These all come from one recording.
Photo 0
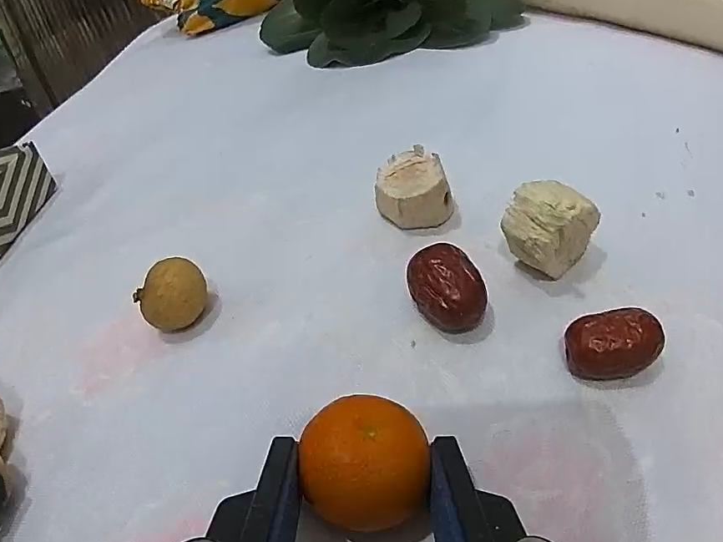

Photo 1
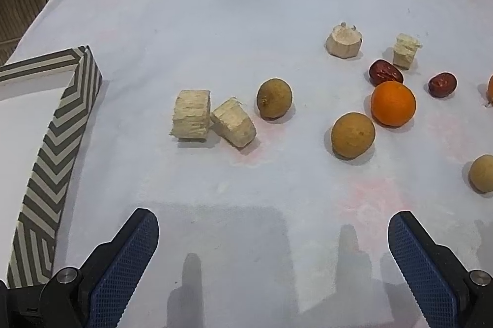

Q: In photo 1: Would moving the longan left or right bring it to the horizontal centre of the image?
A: left
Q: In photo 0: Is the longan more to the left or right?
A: left
